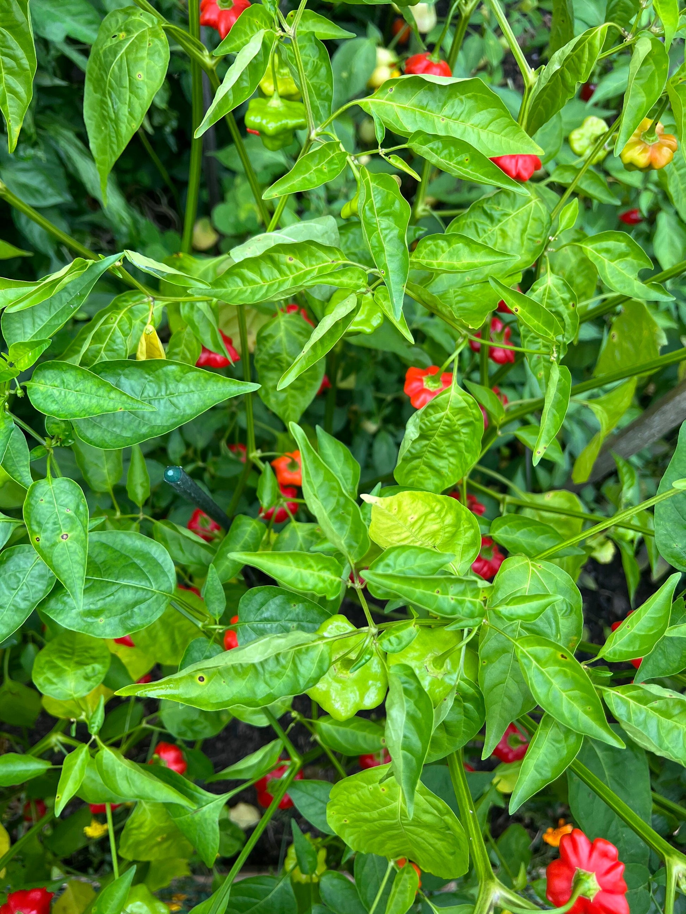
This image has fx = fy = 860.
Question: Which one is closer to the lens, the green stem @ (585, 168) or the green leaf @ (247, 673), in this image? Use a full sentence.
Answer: Of the green stem @ (585, 168) and the green leaf @ (247, 673), the lower depth value goes to the green leaf.

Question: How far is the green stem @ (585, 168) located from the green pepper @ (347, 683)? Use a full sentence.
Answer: Measured in 3D, the distance from the green stem @ (585, 168) to the green pepper @ (347, 683) is 0.306 m.

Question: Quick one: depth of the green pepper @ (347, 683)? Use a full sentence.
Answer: The camera is separated from the green pepper @ (347, 683) by 0.429 m.

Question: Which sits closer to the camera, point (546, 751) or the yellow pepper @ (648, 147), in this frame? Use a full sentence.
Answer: Comparing how far point (546, 751) and the yellow pepper @ (648, 147) are from the camera, the nearer is point (546, 751).

